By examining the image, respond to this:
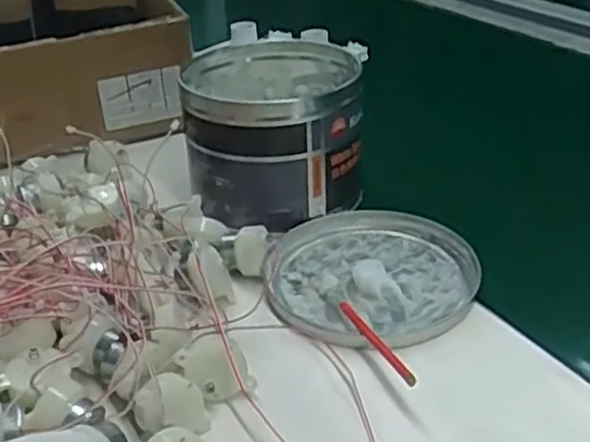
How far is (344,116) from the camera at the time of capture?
1.600ft

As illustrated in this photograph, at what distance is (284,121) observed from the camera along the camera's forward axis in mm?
470

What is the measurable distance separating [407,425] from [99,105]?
394mm

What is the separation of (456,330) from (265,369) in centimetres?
11.1

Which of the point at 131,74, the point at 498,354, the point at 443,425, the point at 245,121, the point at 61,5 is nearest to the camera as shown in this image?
the point at 443,425

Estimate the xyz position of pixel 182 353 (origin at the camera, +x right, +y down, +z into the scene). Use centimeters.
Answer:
(-5.6, 6.7, 37.0)

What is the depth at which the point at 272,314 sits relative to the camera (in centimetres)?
43.9

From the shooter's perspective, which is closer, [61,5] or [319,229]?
[319,229]

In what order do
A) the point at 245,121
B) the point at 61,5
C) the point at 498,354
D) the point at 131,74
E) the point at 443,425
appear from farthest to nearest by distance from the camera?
the point at 61,5, the point at 131,74, the point at 245,121, the point at 498,354, the point at 443,425

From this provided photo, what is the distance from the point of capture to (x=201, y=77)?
557 mm

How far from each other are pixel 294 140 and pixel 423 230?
0.352 ft

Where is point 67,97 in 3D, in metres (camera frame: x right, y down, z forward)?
(-0.189, -0.102, 0.603)

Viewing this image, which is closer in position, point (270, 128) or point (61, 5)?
point (270, 128)

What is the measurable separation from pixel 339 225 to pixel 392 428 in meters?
0.181

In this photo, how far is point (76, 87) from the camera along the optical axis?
23.79 inches

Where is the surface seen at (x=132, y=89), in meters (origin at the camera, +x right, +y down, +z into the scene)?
(-0.139, -0.113, 0.625)

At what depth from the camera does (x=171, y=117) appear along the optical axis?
2.142 feet

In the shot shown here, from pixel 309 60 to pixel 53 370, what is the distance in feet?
1.001

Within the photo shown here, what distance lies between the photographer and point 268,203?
498 millimetres

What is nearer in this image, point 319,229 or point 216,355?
point 216,355

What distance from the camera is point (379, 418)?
366 mm

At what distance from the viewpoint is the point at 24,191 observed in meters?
0.492

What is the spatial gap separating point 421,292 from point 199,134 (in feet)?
0.584
